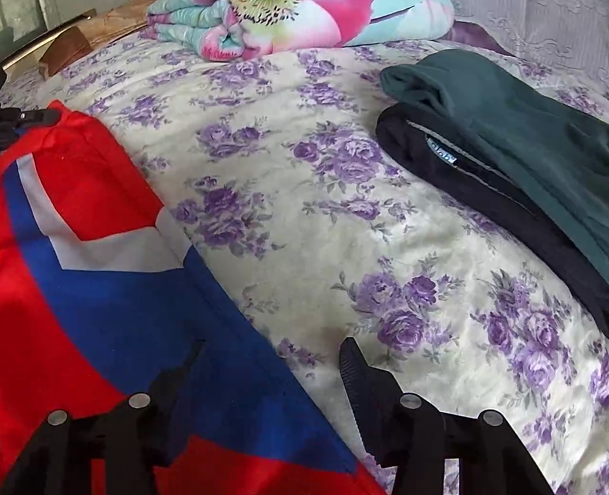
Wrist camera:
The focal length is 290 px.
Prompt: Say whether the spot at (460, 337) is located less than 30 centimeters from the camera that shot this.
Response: Yes.

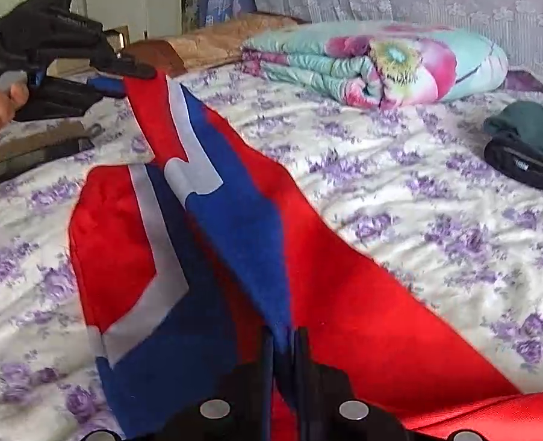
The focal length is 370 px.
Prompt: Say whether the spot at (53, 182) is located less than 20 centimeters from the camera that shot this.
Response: No.

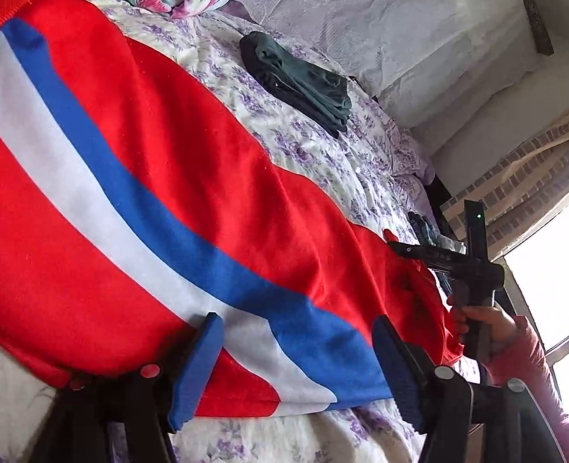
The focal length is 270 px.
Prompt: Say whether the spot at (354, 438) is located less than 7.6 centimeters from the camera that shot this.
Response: No.

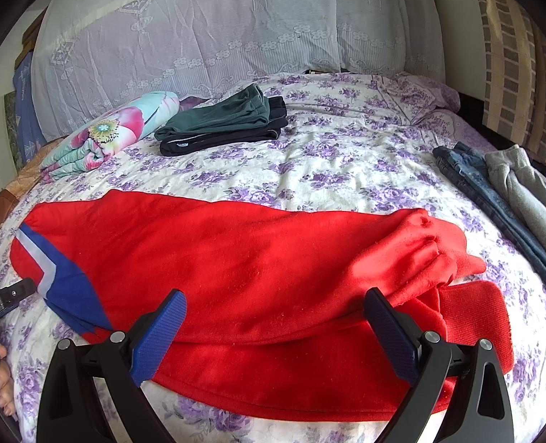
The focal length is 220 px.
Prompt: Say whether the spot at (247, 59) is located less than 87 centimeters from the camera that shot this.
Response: Yes.

